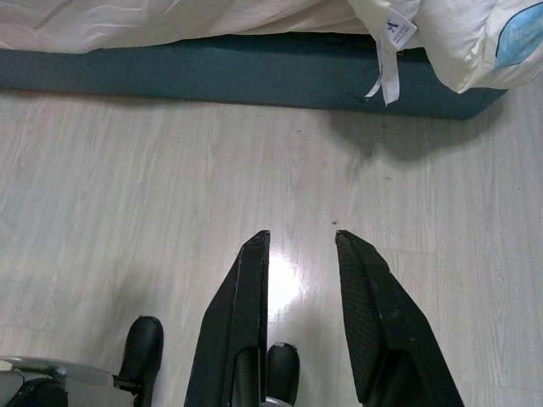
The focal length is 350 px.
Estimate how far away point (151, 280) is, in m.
0.674
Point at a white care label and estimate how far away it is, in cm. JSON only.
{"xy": [400, 29], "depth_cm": 37.5}
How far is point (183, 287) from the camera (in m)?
0.667
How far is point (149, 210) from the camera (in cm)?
72.0
